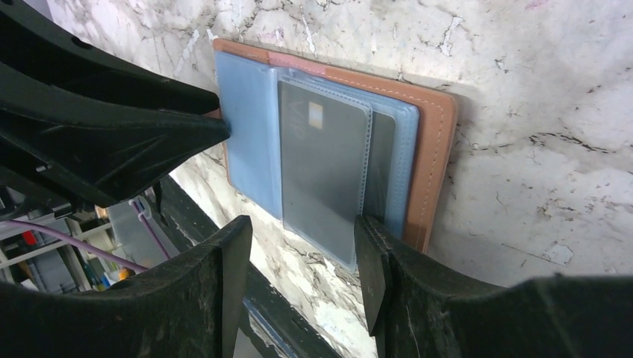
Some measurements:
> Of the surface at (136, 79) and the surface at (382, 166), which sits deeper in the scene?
surface at (136, 79)
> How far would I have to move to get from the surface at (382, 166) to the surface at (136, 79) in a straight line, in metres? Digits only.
0.15
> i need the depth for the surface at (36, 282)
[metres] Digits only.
2.01
